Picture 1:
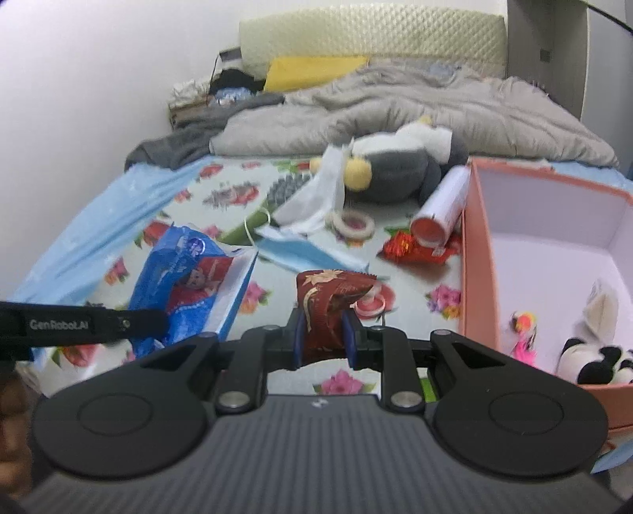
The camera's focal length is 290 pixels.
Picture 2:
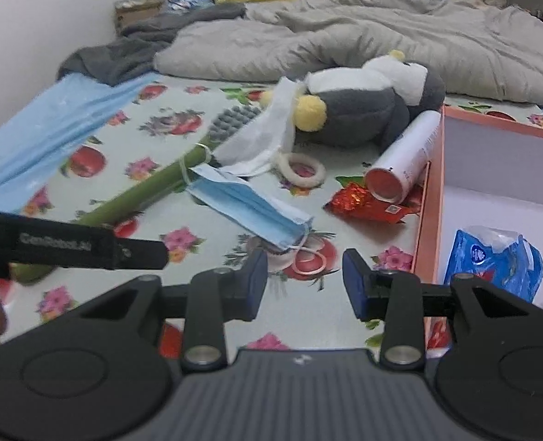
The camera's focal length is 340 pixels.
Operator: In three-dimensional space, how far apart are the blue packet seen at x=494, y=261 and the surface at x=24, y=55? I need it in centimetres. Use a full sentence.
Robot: Going straight from the blue packet seen at x=494, y=261 to the surface at x=24, y=55 covers 176.1 cm.
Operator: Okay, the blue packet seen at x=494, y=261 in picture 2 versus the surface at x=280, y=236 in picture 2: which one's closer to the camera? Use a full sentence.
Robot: Depth-wise, of the blue packet seen at x=494, y=261 in picture 2 and the surface at x=280, y=236 in picture 2, the nearer is the blue packet seen at x=494, y=261 in picture 2.
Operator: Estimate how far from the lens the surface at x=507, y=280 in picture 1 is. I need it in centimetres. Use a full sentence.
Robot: From where the picture was taken, the surface at x=507, y=280 in picture 1 is about 33.6 cm away.
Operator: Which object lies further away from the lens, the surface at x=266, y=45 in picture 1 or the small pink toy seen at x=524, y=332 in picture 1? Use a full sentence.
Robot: Of the pair the surface at x=266, y=45 in picture 1 and the small pink toy seen at x=524, y=332 in picture 1, the one farther out is the surface at x=266, y=45 in picture 1.
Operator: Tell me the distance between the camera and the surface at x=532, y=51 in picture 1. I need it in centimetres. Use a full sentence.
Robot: The distance from the camera to the surface at x=532, y=51 in picture 1 is 131.0 cm.
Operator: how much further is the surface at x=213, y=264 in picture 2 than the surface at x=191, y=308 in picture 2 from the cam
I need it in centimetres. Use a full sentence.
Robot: The extra depth of the surface at x=213, y=264 in picture 2 over the surface at x=191, y=308 in picture 2 is 29.8 cm.
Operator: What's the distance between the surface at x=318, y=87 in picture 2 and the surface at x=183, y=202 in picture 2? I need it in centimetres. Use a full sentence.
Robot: Going straight from the surface at x=318, y=87 in picture 2 to the surface at x=183, y=202 in picture 2 covers 25.6 cm.
